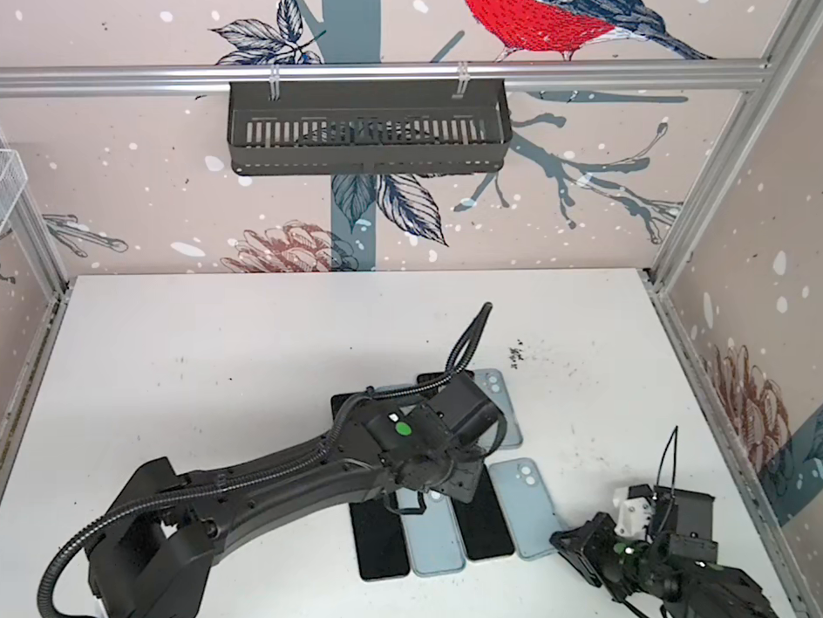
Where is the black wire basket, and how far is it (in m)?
(374, 132), 1.091 m
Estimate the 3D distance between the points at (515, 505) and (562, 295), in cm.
46.5
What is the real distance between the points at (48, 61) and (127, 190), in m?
0.24
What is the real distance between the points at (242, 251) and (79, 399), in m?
0.41
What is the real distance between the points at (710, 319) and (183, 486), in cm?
103.6
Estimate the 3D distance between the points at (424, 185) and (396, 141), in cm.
10.5
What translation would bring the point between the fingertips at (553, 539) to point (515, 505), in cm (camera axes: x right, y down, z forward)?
-3.4, -3.1, 6.2
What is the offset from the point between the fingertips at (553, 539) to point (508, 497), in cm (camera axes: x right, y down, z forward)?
-4.4, -4.2, 6.5
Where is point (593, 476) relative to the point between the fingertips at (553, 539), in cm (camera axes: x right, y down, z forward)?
9.9, -6.6, 10.1
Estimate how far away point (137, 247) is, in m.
1.25
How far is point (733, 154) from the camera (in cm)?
105.2
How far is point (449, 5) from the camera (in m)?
0.92
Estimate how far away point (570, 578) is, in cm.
85.4
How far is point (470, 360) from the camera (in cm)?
65.7
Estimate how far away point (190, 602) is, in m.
0.49
